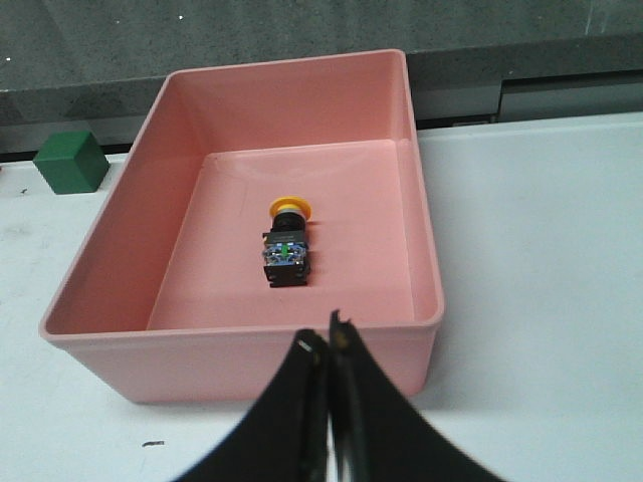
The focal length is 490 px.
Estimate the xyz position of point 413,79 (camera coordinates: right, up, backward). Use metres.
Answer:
(0.100, 0.157, -0.522)

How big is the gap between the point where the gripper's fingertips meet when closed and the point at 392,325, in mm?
158

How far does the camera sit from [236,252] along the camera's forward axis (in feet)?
1.50

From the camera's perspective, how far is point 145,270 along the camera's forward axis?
1.360 ft

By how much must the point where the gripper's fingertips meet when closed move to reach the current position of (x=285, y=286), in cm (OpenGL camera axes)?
(-3.1, -1.7, -30.4)

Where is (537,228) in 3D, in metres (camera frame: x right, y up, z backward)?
(0.193, 0.001, -0.440)

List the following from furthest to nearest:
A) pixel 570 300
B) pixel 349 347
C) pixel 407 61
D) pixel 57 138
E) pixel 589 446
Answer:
pixel 57 138 → pixel 407 61 → pixel 570 300 → pixel 589 446 → pixel 349 347

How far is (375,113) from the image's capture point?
52.6 centimetres

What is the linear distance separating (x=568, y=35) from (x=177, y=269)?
436mm

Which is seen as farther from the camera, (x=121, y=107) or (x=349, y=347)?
(x=121, y=107)

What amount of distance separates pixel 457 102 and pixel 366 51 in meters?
0.12

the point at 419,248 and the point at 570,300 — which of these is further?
the point at 570,300

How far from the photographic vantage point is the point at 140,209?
417 mm

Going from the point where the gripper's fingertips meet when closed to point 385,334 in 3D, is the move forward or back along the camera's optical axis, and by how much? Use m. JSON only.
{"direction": "forward", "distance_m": 0.158}

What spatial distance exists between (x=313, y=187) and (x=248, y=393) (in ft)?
0.76

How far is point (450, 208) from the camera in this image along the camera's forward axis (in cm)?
47.1

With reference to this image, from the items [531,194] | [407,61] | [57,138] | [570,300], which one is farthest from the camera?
[57,138]

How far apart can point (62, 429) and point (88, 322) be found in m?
0.09

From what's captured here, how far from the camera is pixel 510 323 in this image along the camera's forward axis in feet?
1.24

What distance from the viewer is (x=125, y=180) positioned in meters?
0.40

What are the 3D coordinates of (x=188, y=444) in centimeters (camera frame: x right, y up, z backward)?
(-8.9, -14.8, -34.3)

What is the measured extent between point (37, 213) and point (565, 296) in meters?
0.53

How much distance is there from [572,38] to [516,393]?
1.135 feet

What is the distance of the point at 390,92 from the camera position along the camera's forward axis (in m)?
0.51

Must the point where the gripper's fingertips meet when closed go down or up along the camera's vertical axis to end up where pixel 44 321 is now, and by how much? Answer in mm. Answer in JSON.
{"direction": "down", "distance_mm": 24}

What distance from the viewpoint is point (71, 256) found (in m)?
0.49

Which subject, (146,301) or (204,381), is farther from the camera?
(146,301)
